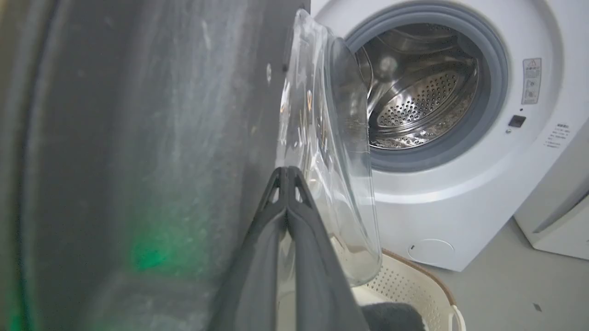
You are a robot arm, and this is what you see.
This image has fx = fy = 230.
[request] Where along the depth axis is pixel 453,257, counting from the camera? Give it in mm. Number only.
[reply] 609
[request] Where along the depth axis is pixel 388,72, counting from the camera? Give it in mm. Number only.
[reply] 764
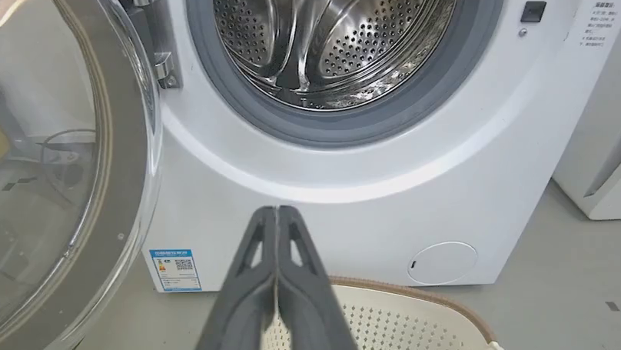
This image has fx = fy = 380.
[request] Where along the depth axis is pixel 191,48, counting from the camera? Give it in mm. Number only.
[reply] 438
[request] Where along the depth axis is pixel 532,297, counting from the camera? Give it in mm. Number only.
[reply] 713
